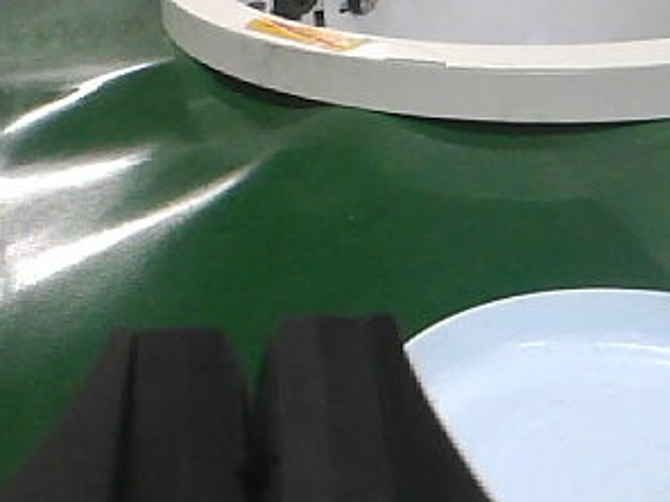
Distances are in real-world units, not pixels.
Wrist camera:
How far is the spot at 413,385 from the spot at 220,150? 50.7 centimetres
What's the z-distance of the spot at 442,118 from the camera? 62.5 centimetres
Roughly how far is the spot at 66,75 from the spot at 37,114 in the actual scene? 7.2 centimetres
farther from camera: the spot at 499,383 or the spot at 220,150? the spot at 220,150
